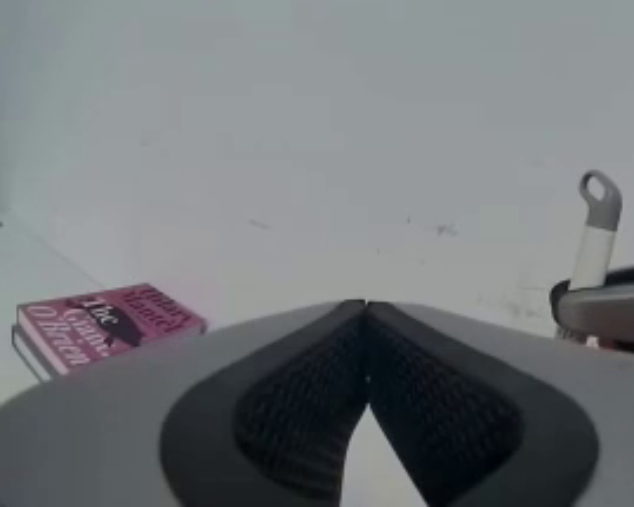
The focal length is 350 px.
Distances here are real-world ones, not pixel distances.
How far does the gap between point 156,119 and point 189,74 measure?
11.2 cm

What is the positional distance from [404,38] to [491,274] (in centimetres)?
35.1

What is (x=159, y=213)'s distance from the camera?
66.1 centimetres

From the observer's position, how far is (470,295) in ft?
1.508

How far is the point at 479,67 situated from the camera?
396 millimetres

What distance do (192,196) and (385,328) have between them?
0.579m

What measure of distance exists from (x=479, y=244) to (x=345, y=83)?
297 millimetres

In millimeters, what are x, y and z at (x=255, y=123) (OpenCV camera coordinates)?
(-103, -203, 548)

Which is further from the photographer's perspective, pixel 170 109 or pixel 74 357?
pixel 170 109

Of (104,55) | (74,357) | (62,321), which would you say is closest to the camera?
(74,357)

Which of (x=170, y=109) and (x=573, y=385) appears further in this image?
(x=170, y=109)

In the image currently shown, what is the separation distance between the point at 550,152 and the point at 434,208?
0.170 metres

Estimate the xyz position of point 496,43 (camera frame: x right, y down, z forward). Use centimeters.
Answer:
(24.1, -27.0, 37.9)

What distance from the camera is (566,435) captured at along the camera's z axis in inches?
2.18

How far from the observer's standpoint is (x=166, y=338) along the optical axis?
0.555 m

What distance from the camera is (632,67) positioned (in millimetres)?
312

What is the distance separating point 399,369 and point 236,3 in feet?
2.168

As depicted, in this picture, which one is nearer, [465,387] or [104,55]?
[465,387]

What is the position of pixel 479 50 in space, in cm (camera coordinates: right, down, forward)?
(21.9, -26.3, 39.1)

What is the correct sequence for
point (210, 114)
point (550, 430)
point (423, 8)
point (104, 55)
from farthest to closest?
1. point (104, 55)
2. point (210, 114)
3. point (423, 8)
4. point (550, 430)

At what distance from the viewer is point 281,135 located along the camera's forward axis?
53.1cm

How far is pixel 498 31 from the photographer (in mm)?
374

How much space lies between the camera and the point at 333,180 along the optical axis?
509mm
